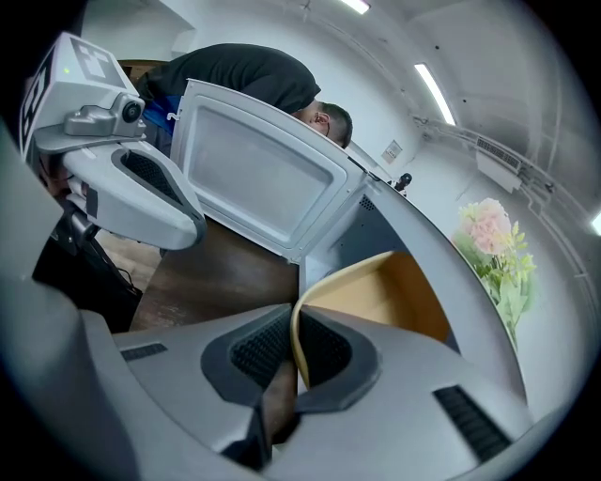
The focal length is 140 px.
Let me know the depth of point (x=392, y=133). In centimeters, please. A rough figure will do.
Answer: 261 centimeters.
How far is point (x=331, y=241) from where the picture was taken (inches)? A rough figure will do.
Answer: 11 inches.
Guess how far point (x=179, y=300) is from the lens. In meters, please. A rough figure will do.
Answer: 0.17 meters.
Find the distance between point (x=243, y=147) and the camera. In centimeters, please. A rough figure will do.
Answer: 20 centimeters.
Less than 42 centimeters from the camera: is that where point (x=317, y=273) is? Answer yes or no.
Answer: Yes.
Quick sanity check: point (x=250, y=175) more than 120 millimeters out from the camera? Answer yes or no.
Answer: Yes.
